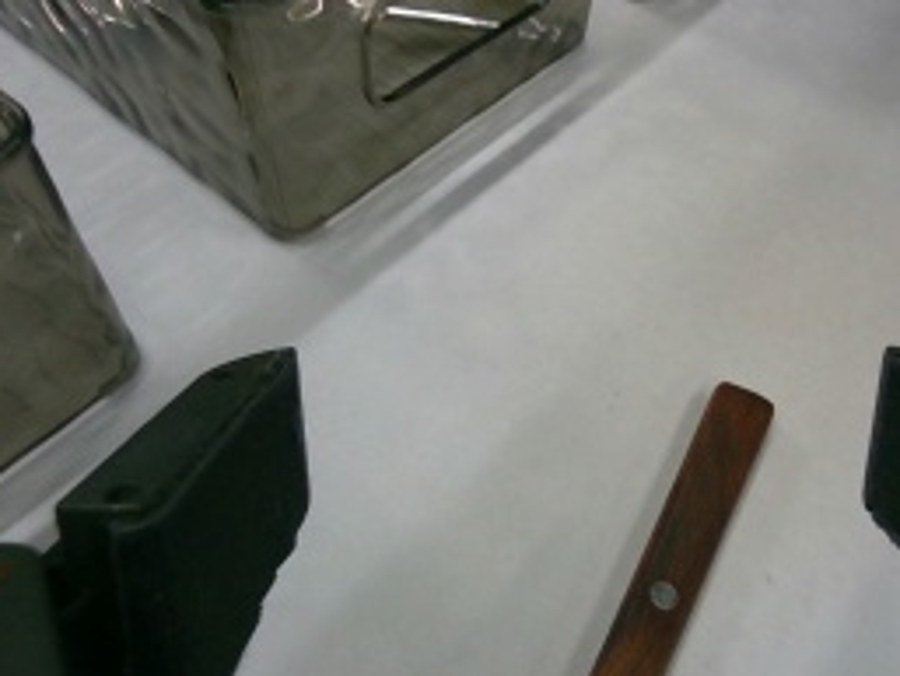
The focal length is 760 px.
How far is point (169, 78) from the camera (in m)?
0.199
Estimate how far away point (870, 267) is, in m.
0.241
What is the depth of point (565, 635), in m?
0.168
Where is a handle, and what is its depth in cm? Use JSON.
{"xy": [670, 569], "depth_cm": 17.0}
